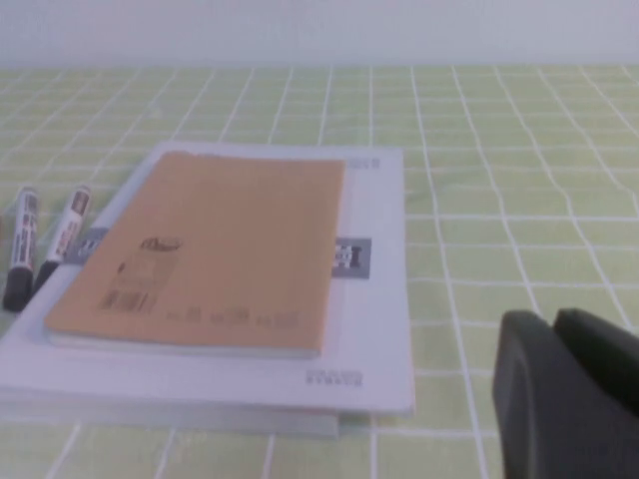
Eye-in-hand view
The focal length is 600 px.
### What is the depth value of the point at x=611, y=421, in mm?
74 mm

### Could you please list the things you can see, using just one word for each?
Notebook, book, markers, tiles, gripper

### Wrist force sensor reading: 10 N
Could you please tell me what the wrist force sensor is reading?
The wrist force sensor is reading 10 N.

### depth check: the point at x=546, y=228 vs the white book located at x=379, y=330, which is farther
The point at x=546, y=228

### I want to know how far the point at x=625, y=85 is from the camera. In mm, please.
656 mm

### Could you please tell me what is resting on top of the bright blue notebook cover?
The notebook's cover is actually tan or brown rather than bright blue, and nothing is resting on top of it.

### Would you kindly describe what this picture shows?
A tan notebook lies on top of a larger white book on a pale tiled surface, with a couple of markers to the left and a dark gripper part at the lower right.

